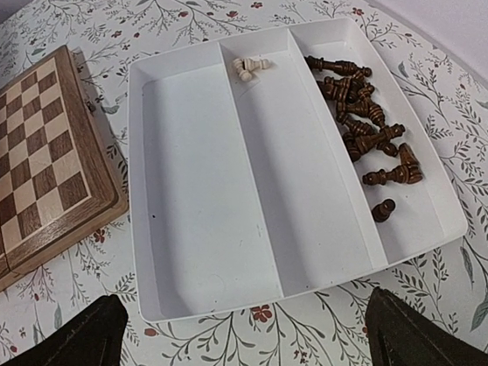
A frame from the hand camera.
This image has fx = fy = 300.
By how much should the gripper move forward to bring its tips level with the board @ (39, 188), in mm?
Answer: approximately 159 mm
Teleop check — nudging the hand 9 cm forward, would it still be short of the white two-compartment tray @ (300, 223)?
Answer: yep
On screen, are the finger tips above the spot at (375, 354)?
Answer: yep
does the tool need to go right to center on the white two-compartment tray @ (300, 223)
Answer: yep
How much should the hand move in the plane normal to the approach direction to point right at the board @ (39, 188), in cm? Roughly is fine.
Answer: left 21 cm, down 5 cm
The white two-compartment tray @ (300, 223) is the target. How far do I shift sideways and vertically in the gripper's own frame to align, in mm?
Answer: right 50 mm, down 63 mm
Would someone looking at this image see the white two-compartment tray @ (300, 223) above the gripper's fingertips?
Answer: yep
